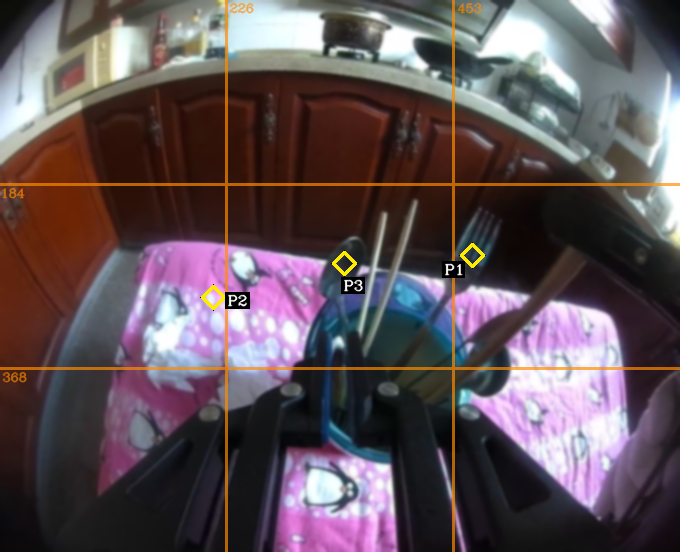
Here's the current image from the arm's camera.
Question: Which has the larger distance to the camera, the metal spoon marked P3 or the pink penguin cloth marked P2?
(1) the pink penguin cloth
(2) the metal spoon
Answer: 1

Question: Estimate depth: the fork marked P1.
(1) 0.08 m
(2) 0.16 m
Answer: 2

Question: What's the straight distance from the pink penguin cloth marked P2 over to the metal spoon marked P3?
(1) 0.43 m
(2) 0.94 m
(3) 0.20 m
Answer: 3

